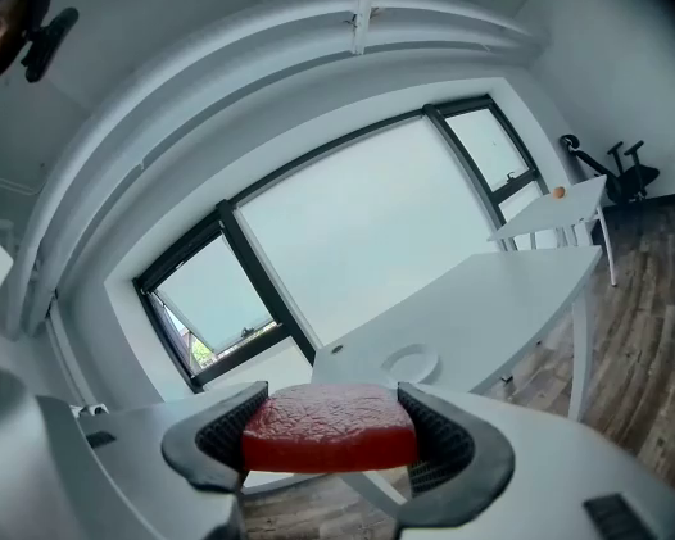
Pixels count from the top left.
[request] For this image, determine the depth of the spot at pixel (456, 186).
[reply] 49.0 inches.
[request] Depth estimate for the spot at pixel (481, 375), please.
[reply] 10.4 inches.
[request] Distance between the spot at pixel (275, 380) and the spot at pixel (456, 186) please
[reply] 73.7 inches.
